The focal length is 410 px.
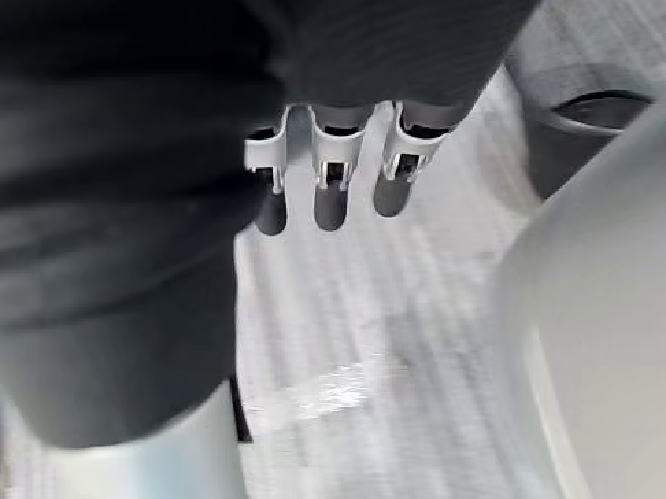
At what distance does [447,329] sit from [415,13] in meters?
0.523

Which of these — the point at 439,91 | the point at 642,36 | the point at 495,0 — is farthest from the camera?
the point at 642,36

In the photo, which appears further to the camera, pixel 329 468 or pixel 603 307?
pixel 329 468

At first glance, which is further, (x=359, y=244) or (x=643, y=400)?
(x=359, y=244)

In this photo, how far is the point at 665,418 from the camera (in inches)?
5.44

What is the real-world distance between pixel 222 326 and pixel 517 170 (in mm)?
568

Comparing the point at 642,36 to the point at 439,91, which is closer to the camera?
the point at 439,91

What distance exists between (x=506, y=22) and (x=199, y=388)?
0.078 metres

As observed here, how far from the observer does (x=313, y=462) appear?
0.586 meters

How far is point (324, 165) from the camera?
5.58 inches

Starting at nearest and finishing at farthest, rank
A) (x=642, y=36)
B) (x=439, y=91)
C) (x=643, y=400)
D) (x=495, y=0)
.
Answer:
(x=495, y=0) < (x=439, y=91) < (x=643, y=400) < (x=642, y=36)

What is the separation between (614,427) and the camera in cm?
14.9

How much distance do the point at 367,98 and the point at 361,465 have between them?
0.571m

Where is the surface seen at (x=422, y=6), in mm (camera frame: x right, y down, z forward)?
(13, -36, 62)

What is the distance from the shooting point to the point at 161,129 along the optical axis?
0.159 ft

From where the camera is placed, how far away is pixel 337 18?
0.061m

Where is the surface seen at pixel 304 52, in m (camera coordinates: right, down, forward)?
(-0.005, -0.031, 0.066)

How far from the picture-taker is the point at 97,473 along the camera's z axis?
0.058 m

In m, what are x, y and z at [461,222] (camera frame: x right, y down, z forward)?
(0.173, -0.036, 0.574)

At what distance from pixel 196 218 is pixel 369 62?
0.134 ft

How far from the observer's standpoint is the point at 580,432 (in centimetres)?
15.7

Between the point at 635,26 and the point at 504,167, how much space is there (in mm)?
234

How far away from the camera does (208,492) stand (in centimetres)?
6.6
